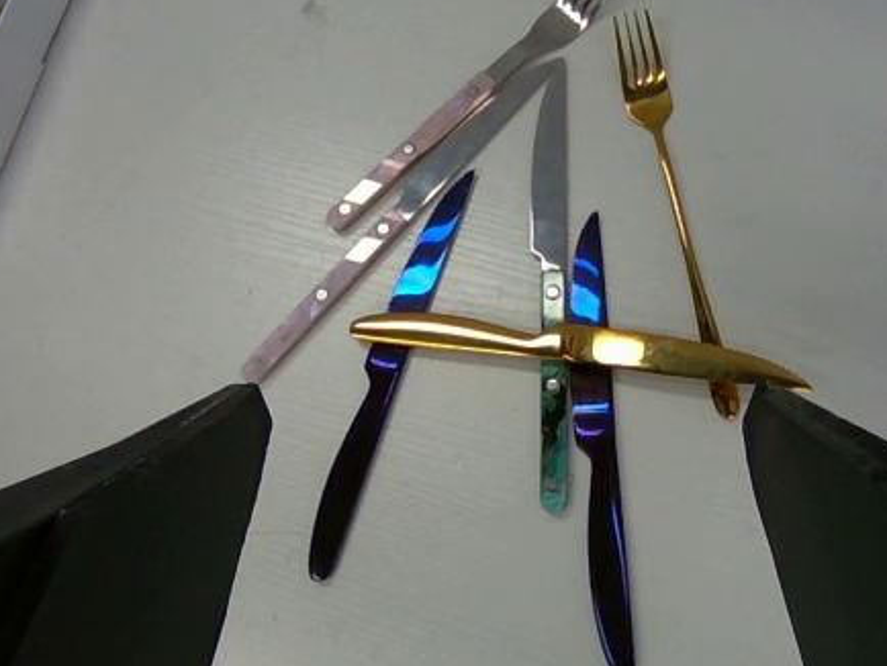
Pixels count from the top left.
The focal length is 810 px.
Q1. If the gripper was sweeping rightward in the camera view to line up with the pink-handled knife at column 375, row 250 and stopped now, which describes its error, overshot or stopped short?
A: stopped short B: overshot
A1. B

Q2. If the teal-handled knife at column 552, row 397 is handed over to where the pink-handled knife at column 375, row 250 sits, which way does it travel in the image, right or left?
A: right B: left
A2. B

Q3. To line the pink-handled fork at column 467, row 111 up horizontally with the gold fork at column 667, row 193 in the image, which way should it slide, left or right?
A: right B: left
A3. A

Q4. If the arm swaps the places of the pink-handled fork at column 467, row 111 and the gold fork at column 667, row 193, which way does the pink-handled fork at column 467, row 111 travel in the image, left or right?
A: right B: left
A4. A

